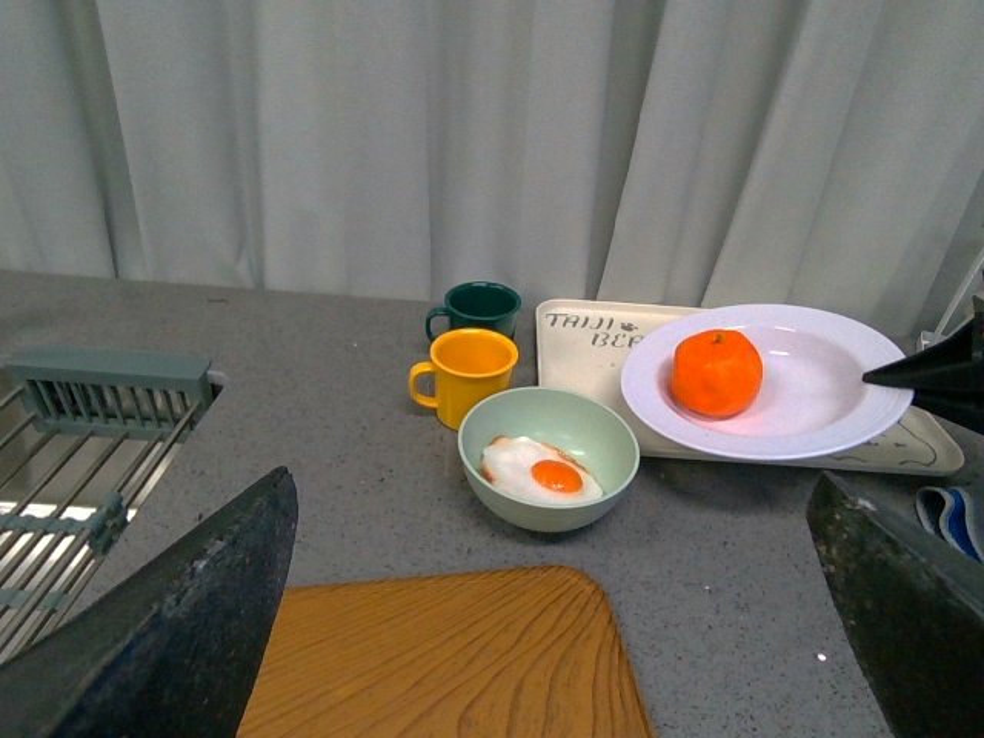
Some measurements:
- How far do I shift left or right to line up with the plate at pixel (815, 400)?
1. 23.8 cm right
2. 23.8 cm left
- 1
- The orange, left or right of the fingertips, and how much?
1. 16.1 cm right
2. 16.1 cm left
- 1
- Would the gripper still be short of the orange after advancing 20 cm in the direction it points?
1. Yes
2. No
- 1
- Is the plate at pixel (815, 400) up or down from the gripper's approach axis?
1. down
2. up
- 1
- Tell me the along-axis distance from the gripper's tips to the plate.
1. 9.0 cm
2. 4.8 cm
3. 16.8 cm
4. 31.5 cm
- 4
